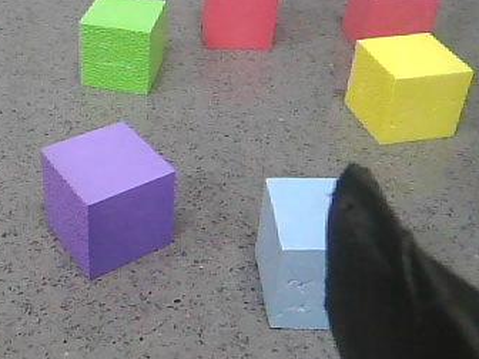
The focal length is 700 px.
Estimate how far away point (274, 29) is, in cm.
64.1
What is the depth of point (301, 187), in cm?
39.7
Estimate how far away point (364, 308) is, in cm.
9.9
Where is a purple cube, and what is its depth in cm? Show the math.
Position in the image: (109, 184)
Edge pixels: (83, 134), (139, 256)
Size in the image = sqrt((139 - 83)^2 + (256 - 134)^2) = 134 px
True size: about 8.2 cm
Depth = focal length * true size / size in the image = 700 * 8.2 / 134 = 42.8 cm
